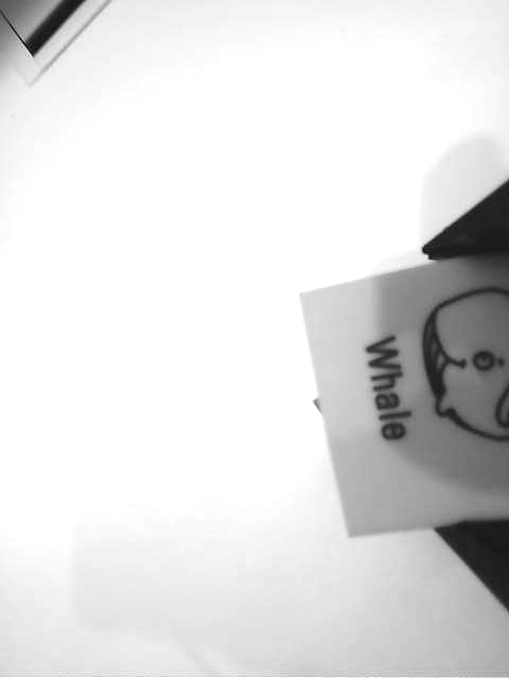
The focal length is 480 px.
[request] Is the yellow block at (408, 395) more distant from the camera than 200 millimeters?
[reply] No
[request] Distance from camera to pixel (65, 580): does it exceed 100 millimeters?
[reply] Yes
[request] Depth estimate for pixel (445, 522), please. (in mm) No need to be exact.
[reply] 88 millimeters from the camera.
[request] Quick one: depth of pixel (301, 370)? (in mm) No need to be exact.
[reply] I'd say 218 millimeters.
